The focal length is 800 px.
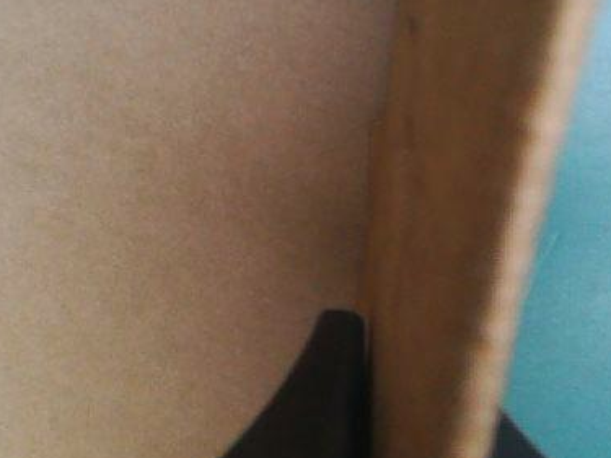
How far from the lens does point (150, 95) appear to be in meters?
0.157

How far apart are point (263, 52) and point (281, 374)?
0.217 ft

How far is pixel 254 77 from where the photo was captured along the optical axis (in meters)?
0.154

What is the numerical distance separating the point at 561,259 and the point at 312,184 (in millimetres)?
52

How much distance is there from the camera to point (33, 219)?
168 millimetres

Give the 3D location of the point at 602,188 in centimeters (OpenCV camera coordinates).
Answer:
(5.8, -0.8, 15.5)

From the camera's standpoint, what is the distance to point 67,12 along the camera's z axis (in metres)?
0.154

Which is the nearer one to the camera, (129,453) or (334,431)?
(334,431)

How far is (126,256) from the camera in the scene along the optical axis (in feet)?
0.551

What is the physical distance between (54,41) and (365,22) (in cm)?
5.9

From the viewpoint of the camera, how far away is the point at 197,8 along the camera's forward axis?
0.151 m

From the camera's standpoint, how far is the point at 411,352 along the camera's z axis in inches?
3.80

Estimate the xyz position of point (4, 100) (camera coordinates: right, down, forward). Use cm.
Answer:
(-5.8, -2.5, 16.1)

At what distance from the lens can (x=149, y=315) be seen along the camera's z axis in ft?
0.561

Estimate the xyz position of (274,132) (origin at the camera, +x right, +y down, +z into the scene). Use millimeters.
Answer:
(-6, -19, 157)

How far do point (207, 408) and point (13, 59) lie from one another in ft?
0.264

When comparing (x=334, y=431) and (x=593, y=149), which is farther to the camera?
(x=593, y=149)

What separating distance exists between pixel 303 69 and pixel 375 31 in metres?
0.015

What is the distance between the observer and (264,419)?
0.296ft
